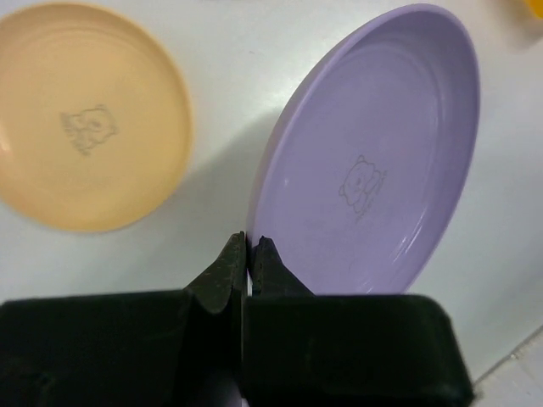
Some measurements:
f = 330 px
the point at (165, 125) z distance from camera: 0.317m
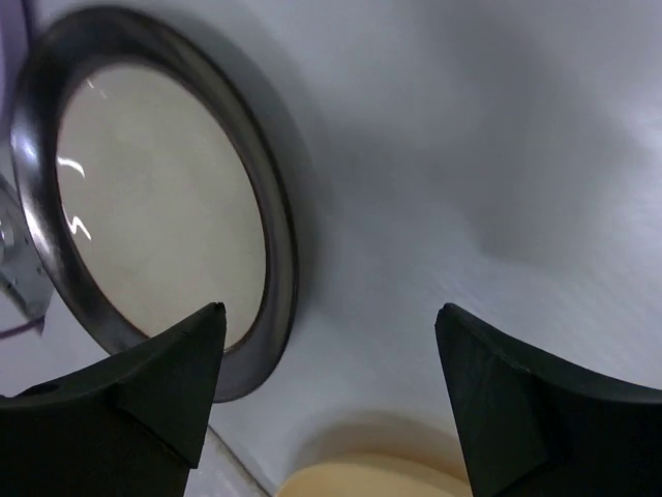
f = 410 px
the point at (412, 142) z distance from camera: 0.163m
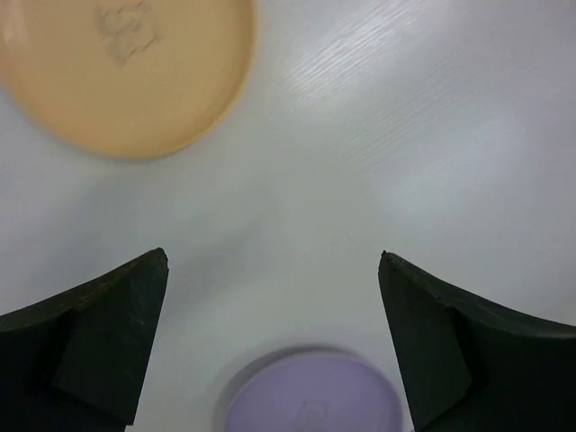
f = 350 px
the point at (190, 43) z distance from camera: 0.279m
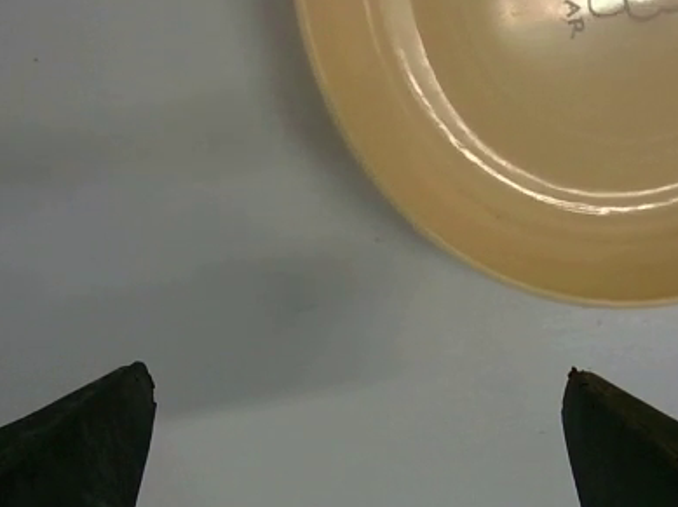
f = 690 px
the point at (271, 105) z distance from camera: 0.204m
